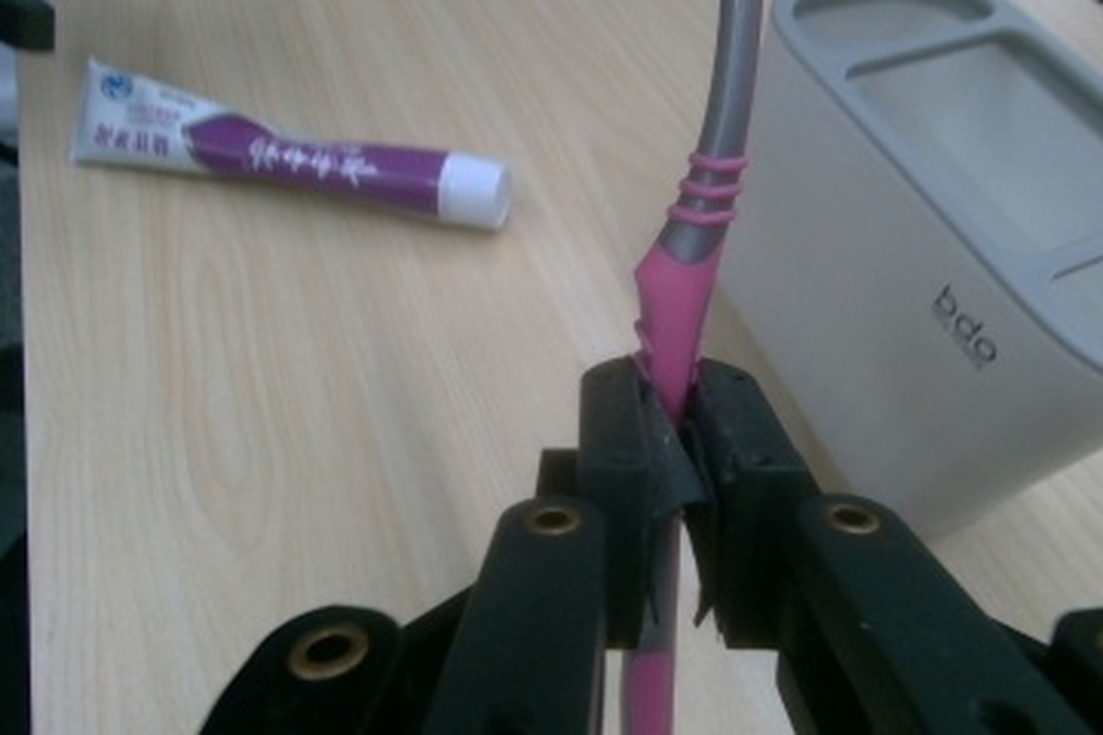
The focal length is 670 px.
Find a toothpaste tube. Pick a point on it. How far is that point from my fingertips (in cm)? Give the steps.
Where the fingertips would meet: pixel (651, 406), depth ~ 11.2 cm
Toothpaste tube: pixel (148, 127), depth ~ 27.6 cm
Ahead = object depth - fingertip depth = 27.6 - 11.2 = 16.4 cm
Right of the fingertips ~ -19.7 cm
Down from the fingertips ~ -10.7 cm
Straight-line distance = sqrt(ahead**2 + right**2 + down**2) = sqrt(16.4**2 + (-19.7)**2 + (-10.7)**2) = 27.8 cm
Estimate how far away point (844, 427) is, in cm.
22.5
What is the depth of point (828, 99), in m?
0.174
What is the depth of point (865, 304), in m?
0.192
